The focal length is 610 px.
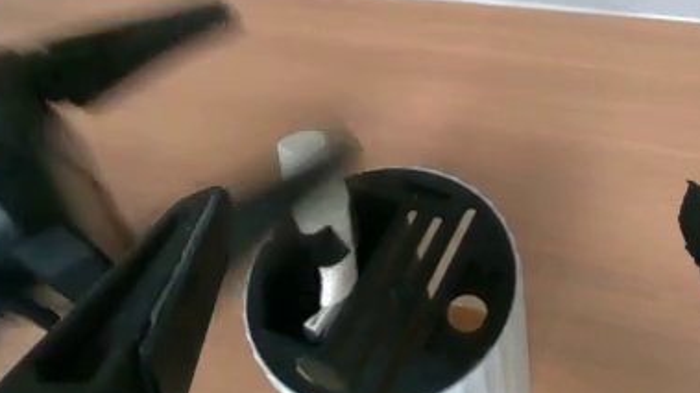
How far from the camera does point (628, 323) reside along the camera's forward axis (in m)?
0.47

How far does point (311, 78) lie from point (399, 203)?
46.0 cm

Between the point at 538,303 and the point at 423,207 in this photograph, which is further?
the point at 538,303

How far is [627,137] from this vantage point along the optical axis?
0.59m

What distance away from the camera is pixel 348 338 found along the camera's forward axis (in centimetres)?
30.8

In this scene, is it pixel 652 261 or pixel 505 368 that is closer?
pixel 505 368

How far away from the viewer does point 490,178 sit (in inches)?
23.53

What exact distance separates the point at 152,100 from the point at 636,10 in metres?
0.62

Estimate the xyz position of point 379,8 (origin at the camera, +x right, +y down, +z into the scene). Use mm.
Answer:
(40, -241, 780)

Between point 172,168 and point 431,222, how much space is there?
480 mm

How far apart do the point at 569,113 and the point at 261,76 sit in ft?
1.31

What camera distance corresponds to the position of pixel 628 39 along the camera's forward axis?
63.7 centimetres

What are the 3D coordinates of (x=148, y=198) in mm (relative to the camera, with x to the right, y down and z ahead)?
(-227, 3, 718)

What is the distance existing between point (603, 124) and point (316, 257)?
408 millimetres

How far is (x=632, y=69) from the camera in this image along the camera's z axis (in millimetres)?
630

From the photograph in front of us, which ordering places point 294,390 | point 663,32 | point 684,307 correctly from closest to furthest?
1. point 294,390
2. point 684,307
3. point 663,32

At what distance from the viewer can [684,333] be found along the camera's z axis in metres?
0.45

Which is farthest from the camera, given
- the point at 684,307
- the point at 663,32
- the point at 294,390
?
the point at 663,32

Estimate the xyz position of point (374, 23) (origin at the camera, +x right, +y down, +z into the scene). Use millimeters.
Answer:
(33, -220, 772)

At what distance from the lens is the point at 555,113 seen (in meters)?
0.63

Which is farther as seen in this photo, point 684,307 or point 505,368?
point 684,307

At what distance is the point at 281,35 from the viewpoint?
830 millimetres

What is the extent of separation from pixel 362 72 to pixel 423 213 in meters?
0.44
